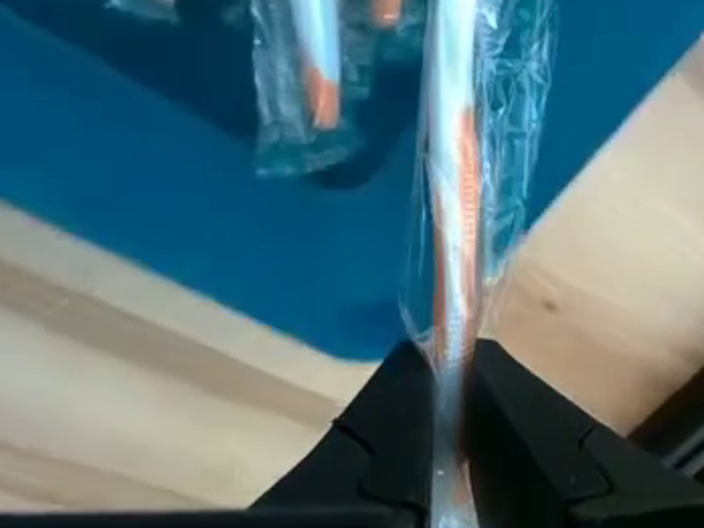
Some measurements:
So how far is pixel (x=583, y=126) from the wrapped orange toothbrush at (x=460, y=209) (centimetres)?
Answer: 5.7
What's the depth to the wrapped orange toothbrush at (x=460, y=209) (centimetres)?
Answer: 9.4
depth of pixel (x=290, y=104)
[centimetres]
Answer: 15.2
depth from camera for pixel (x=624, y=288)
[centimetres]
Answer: 23.8
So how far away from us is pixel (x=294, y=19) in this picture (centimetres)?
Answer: 14.0
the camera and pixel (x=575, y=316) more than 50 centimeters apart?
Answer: Nope
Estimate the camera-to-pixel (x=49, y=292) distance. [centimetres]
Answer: 21.3
